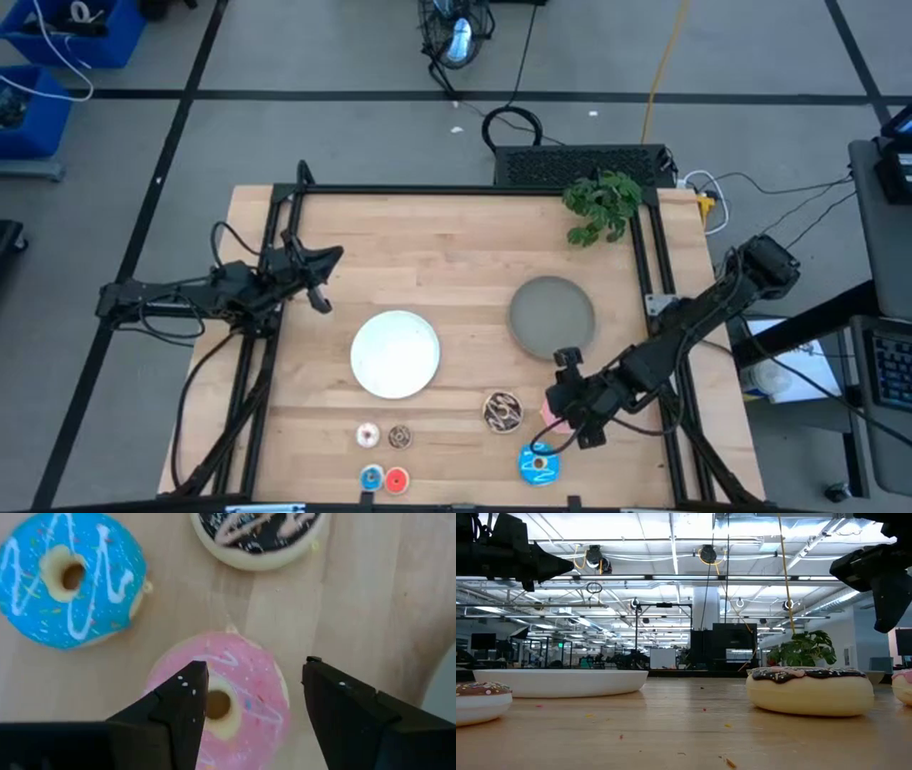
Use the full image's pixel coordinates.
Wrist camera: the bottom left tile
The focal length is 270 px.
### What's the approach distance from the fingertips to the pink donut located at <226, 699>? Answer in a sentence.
Along where the gripper points, the separation between its tips and the pink donut located at <226, 699> is 3.1 centimeters.

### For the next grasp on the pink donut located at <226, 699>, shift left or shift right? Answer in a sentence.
The lateral correction needed for the pink donut located at <226, 699> is to the left.

